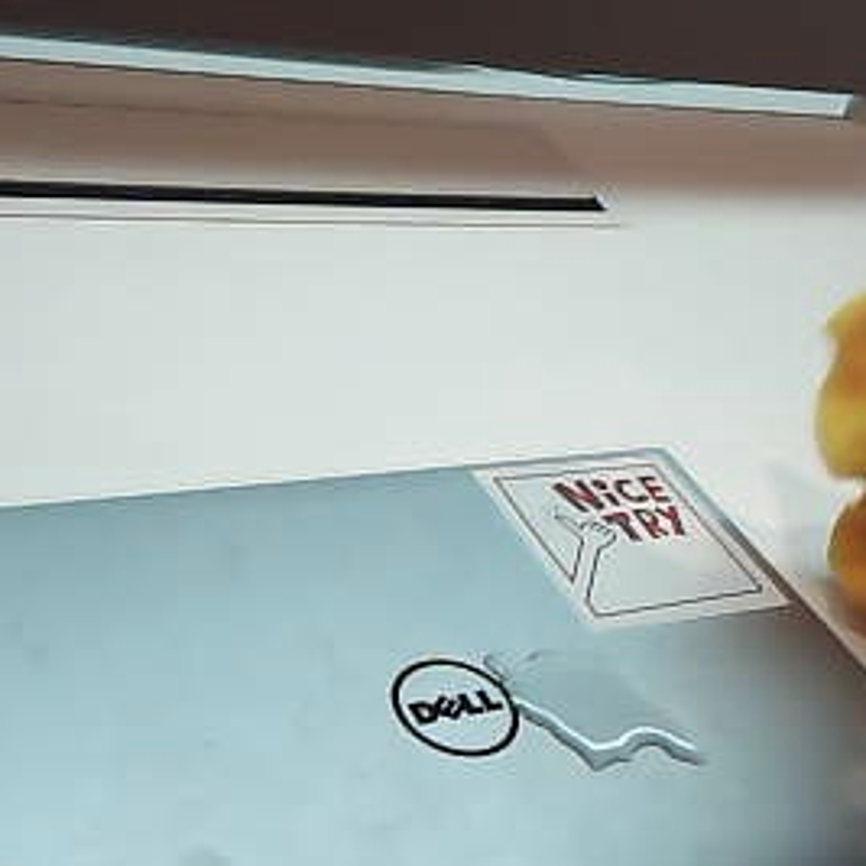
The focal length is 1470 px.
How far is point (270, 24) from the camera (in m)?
0.79
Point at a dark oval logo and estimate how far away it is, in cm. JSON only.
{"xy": [455, 705], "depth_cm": 44.7}
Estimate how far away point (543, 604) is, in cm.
49.8
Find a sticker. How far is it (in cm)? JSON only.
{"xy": [621, 527], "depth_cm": 54.6}
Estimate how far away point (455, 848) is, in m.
0.40
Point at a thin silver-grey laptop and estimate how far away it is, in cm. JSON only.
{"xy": [478, 776], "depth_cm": 42.7}
